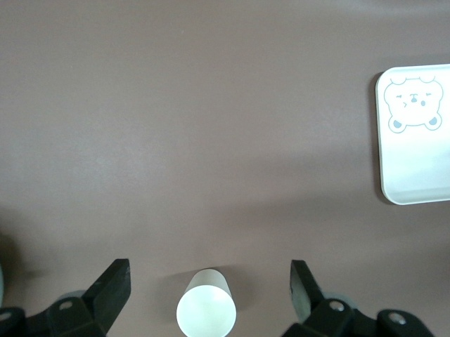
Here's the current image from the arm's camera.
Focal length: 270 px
Operator: How far must the end effector travel sideways and vertically to aim directly at the cup at (207, 308)? Use cm. Round it. Answer in JSON. Count left and up as positive.
Robot: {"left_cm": 2, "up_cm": -13}
Operator: How deep is the cup at (207, 308) relative to the fingertips, in the gripper's pointing direction? Use cm. Round it. Answer in JSON.
Robot: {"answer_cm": 17}
